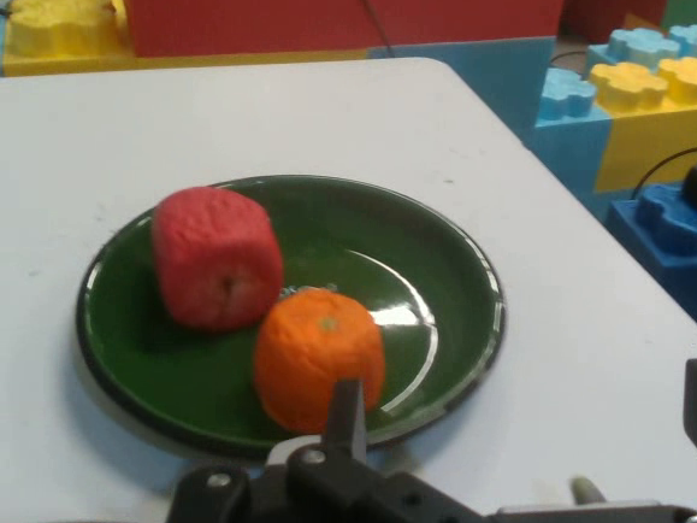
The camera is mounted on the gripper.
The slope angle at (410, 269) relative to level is 36°.
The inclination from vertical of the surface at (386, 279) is 84°.
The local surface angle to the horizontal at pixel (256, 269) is 88°.
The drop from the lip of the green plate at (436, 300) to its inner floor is 3.2 cm.
